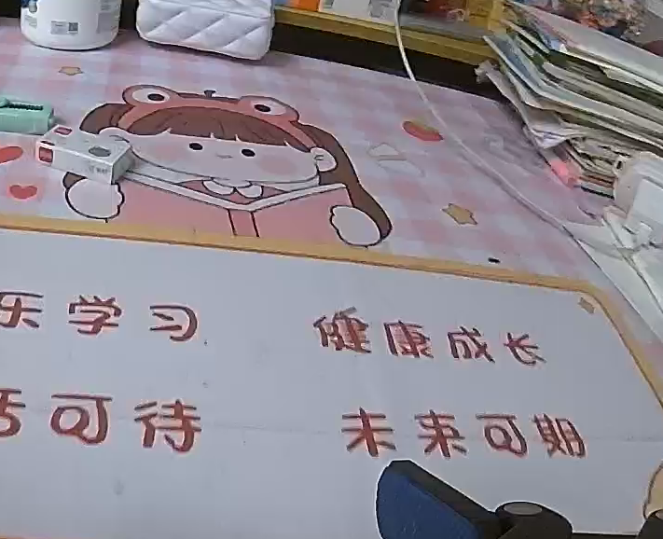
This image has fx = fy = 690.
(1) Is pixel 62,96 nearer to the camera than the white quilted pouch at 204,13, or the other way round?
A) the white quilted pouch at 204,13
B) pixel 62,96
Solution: B
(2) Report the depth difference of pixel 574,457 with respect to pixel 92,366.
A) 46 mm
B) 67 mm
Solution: A
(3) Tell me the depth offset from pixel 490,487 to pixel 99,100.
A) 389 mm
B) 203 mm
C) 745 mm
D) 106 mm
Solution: B
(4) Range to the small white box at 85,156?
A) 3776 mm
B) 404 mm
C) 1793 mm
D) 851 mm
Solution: B
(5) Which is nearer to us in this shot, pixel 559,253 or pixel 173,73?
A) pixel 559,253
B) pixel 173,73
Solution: A
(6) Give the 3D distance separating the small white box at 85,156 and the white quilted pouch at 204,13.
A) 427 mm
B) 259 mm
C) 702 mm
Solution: B
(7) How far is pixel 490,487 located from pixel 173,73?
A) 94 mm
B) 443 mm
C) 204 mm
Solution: B
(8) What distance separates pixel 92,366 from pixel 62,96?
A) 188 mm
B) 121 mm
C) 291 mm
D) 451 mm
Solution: C
